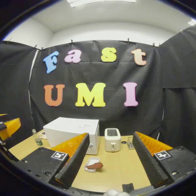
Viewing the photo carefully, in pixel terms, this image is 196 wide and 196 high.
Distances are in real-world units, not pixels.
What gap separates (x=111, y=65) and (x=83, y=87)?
0.470 metres

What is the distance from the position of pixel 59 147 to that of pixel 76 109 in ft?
3.216

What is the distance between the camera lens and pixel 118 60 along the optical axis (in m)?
0.984

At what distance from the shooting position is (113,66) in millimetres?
992

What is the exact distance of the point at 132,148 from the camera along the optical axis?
0.588 m

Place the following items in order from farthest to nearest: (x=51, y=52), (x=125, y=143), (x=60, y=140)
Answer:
(x=51, y=52) → (x=125, y=143) → (x=60, y=140)

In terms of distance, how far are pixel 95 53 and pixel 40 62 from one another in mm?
912

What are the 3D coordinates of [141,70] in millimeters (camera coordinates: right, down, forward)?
(535, -399, 926)

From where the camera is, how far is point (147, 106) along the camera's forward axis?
0.916m

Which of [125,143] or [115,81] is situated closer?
[125,143]

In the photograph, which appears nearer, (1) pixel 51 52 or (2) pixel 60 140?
(2) pixel 60 140

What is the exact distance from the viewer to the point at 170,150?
0.174 feet

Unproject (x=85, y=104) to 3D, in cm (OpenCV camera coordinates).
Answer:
(-14.7, 8.3, 103.6)

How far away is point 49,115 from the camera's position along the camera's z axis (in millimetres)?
1078

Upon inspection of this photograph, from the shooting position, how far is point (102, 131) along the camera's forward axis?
100.5 centimetres

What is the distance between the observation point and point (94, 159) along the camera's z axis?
47.1cm

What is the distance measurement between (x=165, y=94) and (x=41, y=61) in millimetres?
1895
